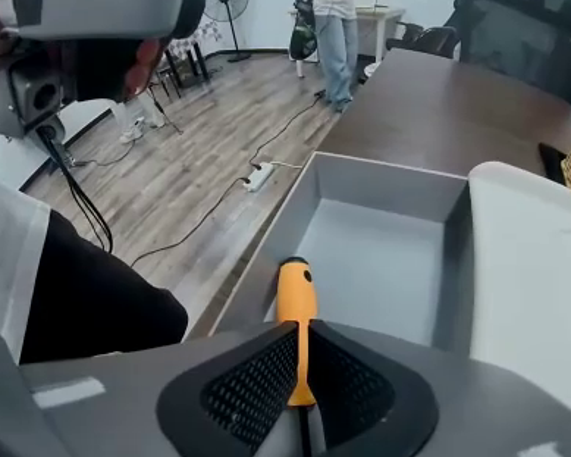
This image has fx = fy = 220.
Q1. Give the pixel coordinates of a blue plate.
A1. I can't tell, because I don't see any blue plate.

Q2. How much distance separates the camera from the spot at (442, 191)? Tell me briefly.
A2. Roughly 148 millimeters from the viewpoint.

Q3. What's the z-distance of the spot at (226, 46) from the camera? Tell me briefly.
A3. 3086 millimeters.

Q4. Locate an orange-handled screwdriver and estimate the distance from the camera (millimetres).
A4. (295, 313), 133 millimeters

